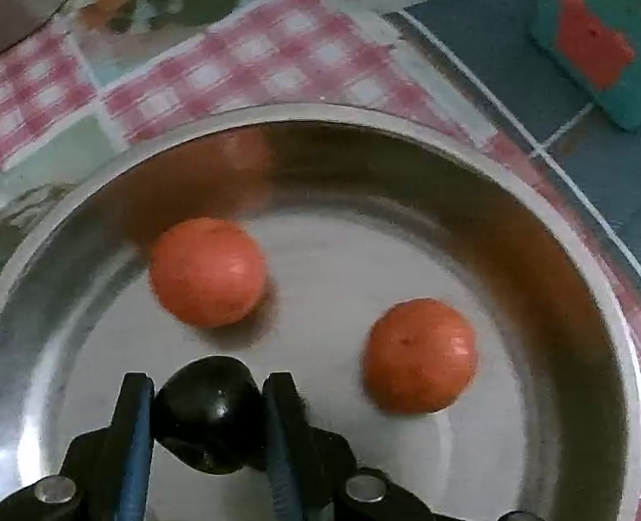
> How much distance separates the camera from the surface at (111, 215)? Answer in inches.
Around 7.3in.
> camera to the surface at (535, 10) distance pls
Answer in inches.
It's 9.5in away.
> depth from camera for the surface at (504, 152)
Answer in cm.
The camera is 21.4cm from the surface at (504, 152).
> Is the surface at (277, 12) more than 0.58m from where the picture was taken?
no
